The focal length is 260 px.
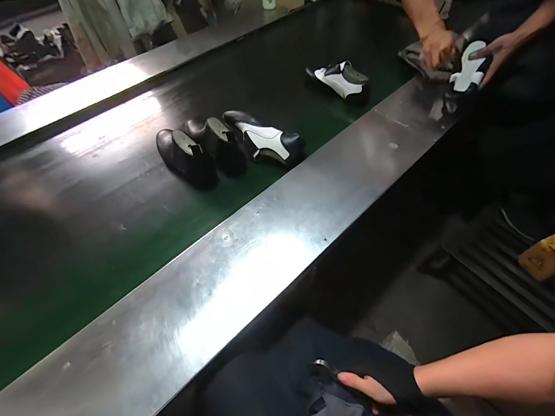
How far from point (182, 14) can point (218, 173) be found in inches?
47.50

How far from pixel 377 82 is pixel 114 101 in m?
1.48

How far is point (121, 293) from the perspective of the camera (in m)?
0.57

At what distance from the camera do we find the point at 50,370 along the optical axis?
45.9 centimetres

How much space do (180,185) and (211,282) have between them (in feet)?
1.07

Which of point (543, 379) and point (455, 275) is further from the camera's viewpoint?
point (455, 275)

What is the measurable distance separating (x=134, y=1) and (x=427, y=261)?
1871mm

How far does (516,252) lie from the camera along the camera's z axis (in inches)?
39.99

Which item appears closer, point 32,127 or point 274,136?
point 274,136

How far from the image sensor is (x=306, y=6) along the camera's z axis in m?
1.40

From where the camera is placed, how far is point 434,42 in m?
0.68

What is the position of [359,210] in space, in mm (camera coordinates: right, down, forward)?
(195, 7, 610)

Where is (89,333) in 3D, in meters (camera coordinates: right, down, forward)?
(-0.362, 0.242, 0.496)

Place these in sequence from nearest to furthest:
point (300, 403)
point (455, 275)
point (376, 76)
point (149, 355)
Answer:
point (149, 355) < point (300, 403) < point (455, 275) < point (376, 76)

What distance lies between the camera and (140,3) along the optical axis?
1.24m

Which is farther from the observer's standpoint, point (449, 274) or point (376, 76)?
point (376, 76)

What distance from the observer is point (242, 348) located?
0.55 m

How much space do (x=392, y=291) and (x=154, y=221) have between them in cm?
111.4

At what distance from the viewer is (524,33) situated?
0.67 m

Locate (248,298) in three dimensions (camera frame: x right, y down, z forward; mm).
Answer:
(-58, 183, 519)

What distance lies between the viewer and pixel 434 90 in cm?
87.6

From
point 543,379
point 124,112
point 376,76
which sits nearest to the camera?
point 543,379

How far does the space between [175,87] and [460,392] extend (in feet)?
3.98
